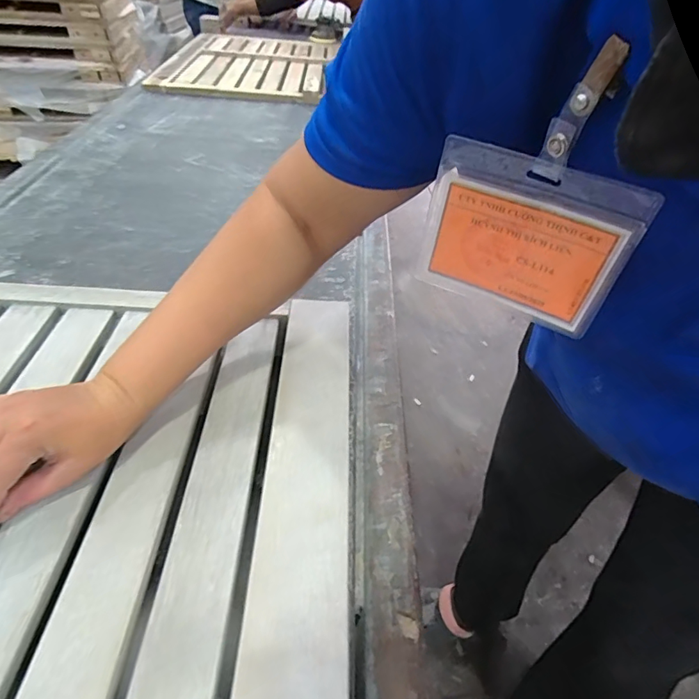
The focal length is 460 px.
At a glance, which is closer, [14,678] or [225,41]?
[14,678]

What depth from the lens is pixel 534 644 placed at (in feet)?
3.349

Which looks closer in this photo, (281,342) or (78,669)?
(78,669)

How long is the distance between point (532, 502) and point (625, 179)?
1.929 feet

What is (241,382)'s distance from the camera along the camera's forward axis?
1.492 feet

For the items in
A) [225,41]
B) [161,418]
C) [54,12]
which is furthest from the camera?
[54,12]

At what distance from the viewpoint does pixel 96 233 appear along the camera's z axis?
74.5 cm

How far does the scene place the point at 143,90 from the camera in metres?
1.273

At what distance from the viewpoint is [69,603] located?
0.298 m

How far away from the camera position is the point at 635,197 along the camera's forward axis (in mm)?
204

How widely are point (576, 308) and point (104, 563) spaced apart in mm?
345

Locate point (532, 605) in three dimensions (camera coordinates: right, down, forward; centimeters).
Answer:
(43.3, 60.5, 108.8)

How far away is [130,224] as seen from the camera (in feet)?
2.523

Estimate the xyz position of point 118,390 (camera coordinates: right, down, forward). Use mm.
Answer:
(-182, 32, 362)

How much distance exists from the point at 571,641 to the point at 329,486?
1.856 feet

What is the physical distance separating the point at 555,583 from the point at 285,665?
1.075m

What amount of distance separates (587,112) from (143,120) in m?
1.215

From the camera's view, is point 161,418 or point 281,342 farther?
point 281,342

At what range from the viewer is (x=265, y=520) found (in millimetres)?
342

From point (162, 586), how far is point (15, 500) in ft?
0.408

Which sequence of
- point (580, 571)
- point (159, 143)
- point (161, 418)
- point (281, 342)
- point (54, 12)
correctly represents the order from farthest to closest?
1. point (54, 12)
2. point (580, 571)
3. point (159, 143)
4. point (281, 342)
5. point (161, 418)

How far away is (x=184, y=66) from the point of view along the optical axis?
139.5cm

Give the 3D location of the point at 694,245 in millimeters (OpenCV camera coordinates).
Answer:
(150, -45, 201)
